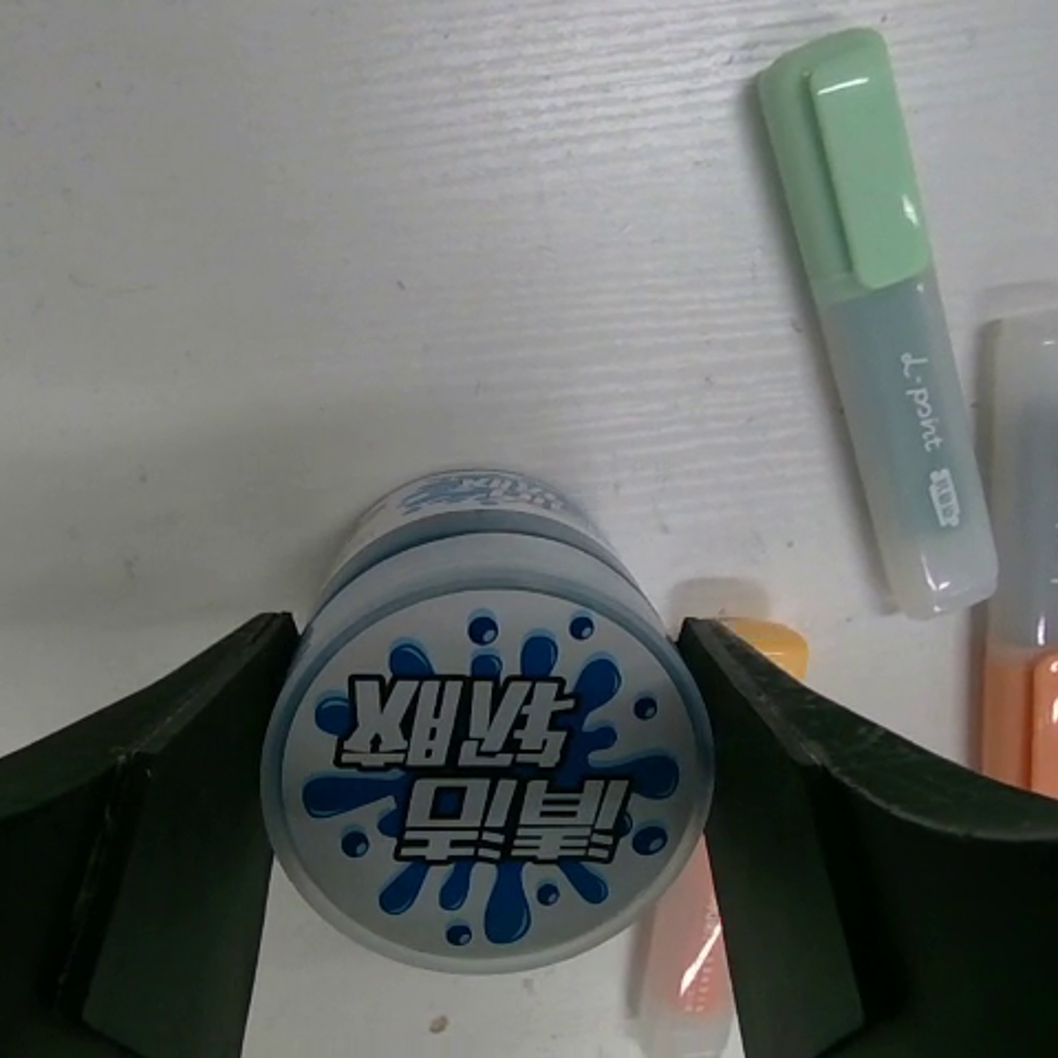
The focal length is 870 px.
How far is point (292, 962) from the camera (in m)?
0.21
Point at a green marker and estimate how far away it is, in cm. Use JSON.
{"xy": [829, 93], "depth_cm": 15.5}
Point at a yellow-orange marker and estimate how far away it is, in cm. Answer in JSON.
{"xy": [684, 1003], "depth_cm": 21.8}
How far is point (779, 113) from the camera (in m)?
0.16
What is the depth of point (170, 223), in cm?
15.9
